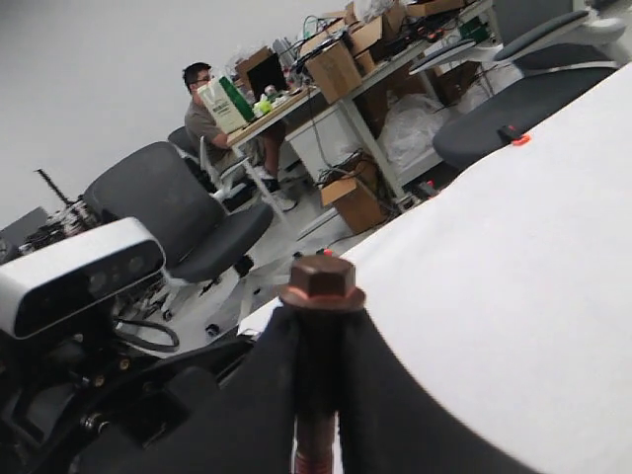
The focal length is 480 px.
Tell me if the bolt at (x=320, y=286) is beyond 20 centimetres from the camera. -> No
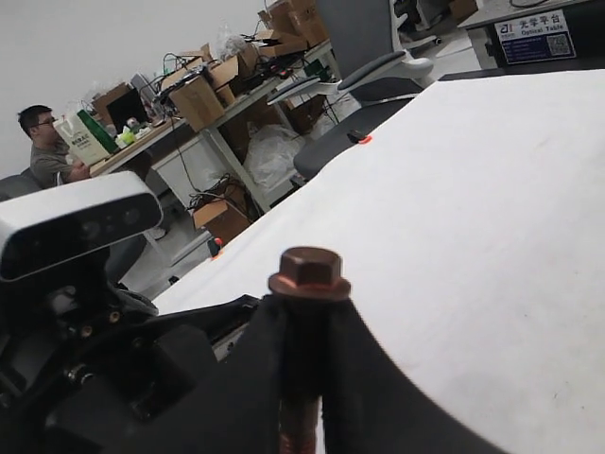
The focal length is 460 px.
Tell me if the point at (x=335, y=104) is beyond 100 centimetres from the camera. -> Yes
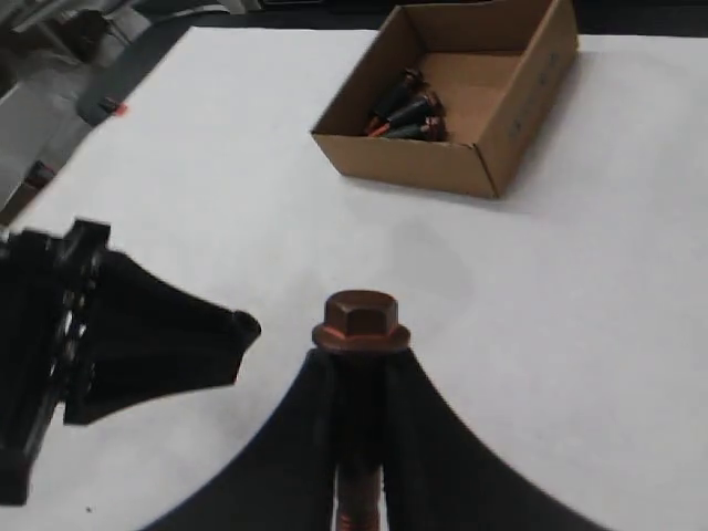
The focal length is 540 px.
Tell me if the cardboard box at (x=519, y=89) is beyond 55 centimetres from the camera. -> No
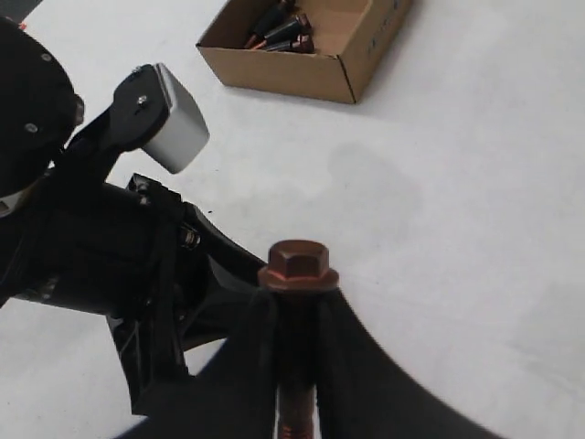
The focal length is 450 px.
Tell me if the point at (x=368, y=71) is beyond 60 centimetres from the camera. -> No
